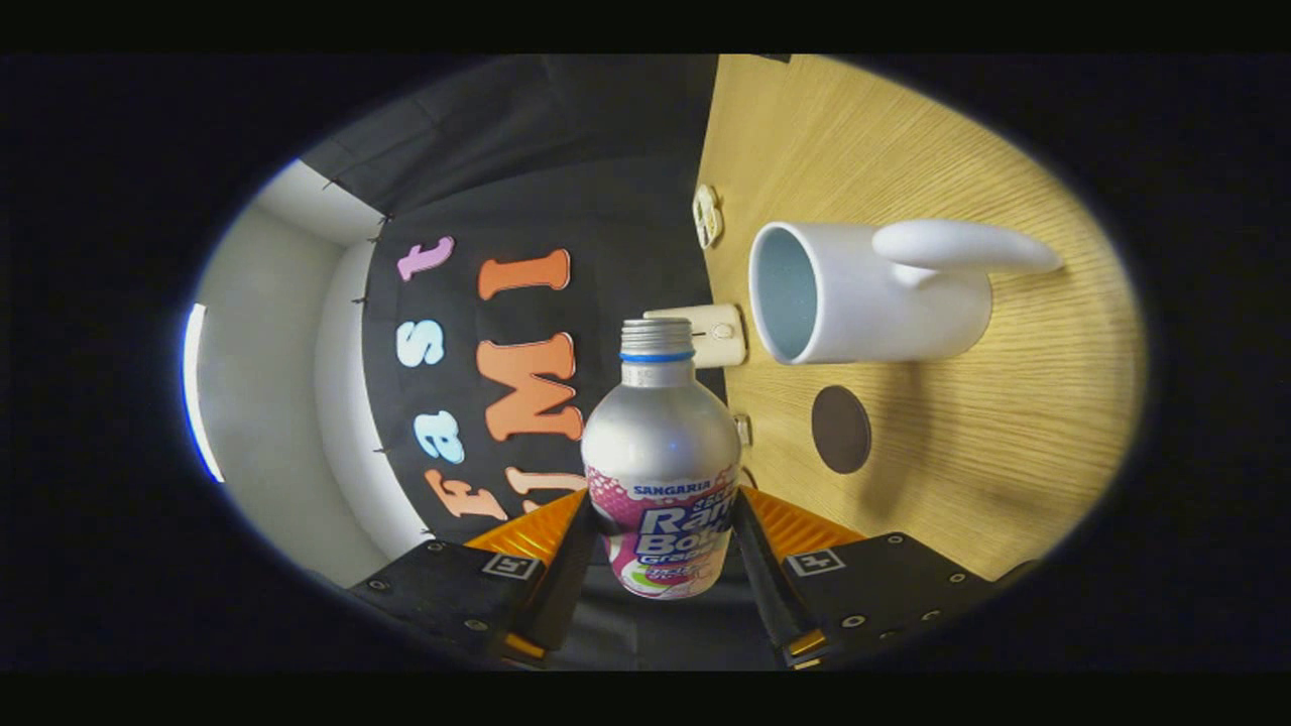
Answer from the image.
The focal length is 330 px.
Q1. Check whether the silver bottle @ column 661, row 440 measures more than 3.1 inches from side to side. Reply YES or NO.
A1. NO

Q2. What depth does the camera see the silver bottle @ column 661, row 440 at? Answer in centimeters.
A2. The depth is 10.3 centimeters.

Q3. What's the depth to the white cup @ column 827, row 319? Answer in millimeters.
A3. Estimated at 84 millimeters.

